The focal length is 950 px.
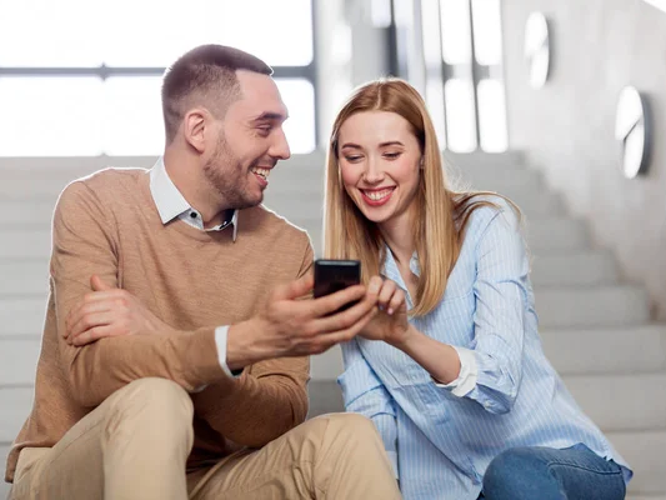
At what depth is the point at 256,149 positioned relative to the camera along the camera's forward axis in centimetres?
191

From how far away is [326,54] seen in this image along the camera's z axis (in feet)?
26.7

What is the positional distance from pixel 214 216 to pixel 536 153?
10.7 feet

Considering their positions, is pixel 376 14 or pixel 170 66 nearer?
pixel 170 66

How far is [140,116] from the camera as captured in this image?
27.0ft

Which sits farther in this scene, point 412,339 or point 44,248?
point 44,248

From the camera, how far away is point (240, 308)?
181 centimetres

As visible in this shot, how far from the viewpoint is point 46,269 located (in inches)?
129

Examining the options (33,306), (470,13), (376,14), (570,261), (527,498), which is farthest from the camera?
(376,14)

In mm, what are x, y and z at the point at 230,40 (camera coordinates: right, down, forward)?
(-909, -1857, 8444)

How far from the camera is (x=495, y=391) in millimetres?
1600

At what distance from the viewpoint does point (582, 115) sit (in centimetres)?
409

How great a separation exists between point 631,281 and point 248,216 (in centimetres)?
199

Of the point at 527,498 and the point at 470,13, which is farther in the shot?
the point at 470,13

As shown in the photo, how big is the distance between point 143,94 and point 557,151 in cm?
481

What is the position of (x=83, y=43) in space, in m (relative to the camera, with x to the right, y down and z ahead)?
(-2.18, -1.81, 8.33)

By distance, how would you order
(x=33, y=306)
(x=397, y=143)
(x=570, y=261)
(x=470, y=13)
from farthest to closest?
1. (x=470, y=13)
2. (x=570, y=261)
3. (x=33, y=306)
4. (x=397, y=143)

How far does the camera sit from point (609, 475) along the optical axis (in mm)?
1628

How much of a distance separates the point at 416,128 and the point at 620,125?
1.87m

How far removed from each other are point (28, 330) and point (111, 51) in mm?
5821

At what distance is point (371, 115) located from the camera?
1864 millimetres

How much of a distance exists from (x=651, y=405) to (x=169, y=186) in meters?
1.57

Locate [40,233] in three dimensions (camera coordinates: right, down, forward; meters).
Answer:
(-1.10, -0.06, 3.57)
